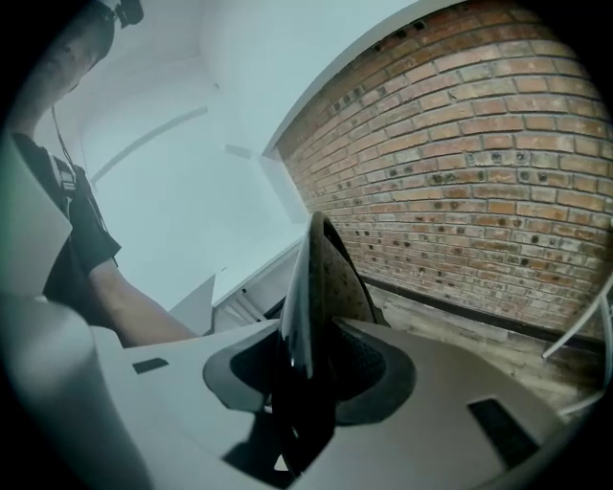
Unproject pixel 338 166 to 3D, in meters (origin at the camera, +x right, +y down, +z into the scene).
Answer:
(0.170, -0.476, 0.772)

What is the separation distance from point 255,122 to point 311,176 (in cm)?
58.7

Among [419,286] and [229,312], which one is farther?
[419,286]

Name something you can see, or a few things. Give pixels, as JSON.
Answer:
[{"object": "chair panel", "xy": [321, 278]}]

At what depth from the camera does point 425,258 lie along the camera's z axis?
2.177 ft

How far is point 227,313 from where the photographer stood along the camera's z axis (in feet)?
2.24

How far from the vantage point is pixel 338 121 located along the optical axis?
583mm

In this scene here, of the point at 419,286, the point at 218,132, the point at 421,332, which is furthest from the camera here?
the point at 218,132

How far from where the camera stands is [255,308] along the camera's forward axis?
4.142ft

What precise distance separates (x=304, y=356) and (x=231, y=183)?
50.28 inches

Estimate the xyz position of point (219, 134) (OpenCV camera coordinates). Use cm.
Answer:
(-74.8, -94.2, 90.7)

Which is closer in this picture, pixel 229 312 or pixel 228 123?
pixel 229 312

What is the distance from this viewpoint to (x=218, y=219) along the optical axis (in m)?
1.02

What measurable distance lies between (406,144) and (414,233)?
426 mm

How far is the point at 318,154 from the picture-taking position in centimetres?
82.3

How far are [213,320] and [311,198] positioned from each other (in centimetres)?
106.5

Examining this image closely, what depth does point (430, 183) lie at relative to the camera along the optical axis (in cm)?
45.9

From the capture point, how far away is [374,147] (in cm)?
55.2
